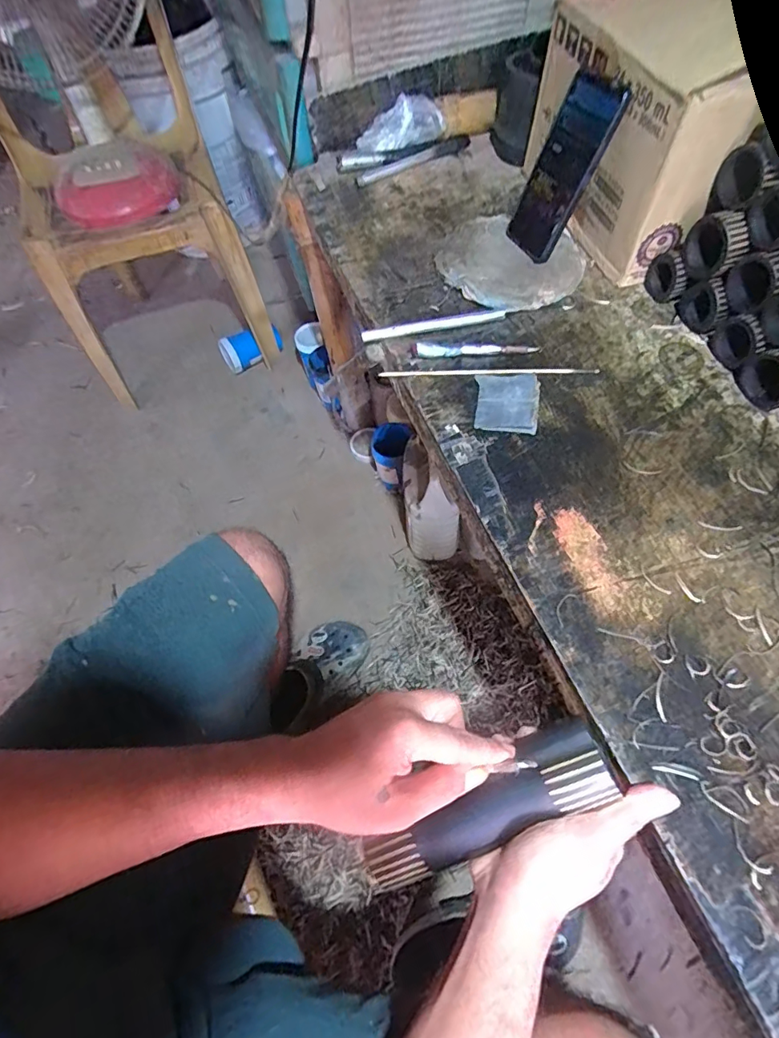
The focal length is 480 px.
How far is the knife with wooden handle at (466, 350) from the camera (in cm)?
52.4
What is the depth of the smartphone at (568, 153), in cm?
53.8
